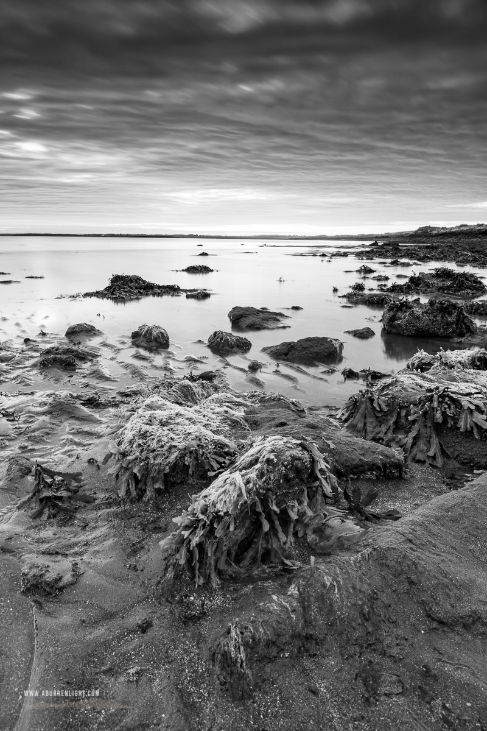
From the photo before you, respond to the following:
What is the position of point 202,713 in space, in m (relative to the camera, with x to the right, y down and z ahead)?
(-0.15, 1.26, 1.41)

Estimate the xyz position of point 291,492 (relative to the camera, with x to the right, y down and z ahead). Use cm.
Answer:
(29, 76, 232)

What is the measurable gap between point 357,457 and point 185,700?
6.33ft

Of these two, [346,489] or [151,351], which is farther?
[151,351]

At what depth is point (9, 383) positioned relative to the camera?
17.6 feet

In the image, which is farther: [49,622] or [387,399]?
[387,399]

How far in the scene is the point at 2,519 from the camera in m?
2.52

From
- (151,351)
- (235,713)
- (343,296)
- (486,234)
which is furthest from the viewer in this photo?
(486,234)

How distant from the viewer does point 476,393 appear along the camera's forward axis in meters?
3.67

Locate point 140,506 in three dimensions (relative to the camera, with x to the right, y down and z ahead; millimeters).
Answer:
(-702, 964, 2660)

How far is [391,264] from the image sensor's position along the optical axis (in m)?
26.3

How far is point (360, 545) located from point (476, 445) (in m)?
1.80

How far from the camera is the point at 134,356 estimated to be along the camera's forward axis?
709 centimetres

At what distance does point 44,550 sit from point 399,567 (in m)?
1.92

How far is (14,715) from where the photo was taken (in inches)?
56.2

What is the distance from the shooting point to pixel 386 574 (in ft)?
6.02

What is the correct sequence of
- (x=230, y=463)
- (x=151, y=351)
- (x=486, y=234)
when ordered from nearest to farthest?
1. (x=230, y=463)
2. (x=151, y=351)
3. (x=486, y=234)

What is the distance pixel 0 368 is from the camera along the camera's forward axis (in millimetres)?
5961

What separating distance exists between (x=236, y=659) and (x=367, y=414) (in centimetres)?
285

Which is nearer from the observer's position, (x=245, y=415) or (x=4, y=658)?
(x=4, y=658)

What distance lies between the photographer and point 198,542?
2.07 metres

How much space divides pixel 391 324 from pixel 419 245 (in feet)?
150

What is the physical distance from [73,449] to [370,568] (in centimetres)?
274
